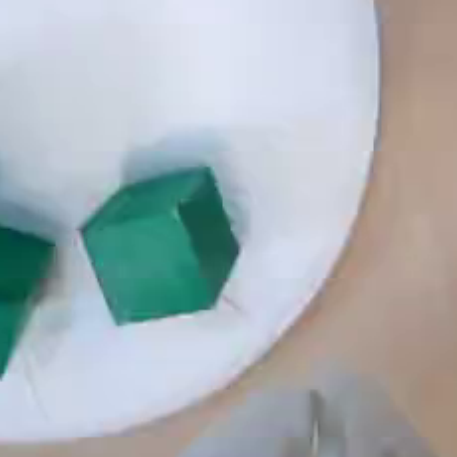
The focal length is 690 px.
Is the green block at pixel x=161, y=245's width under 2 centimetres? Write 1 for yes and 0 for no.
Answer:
0
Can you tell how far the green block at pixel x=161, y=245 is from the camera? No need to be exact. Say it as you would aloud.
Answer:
Thirteen centimetres
